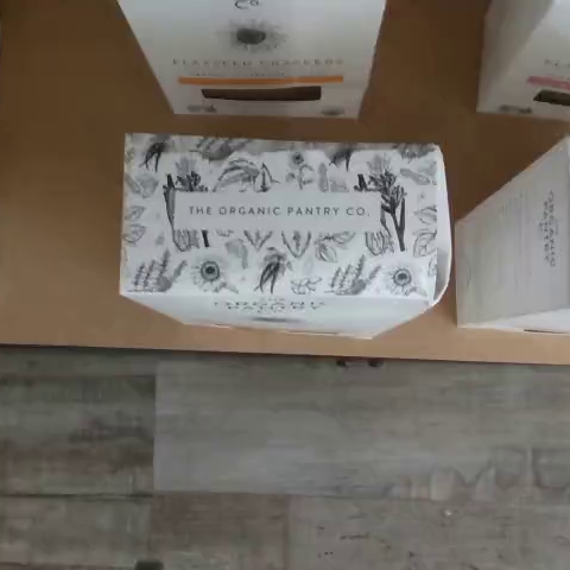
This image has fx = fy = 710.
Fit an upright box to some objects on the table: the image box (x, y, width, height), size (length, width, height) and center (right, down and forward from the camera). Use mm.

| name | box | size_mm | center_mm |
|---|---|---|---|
| white patterned cracker box | [120, 134, 331, 204] | [120, 64, 194] | [-2, -10, 357] |

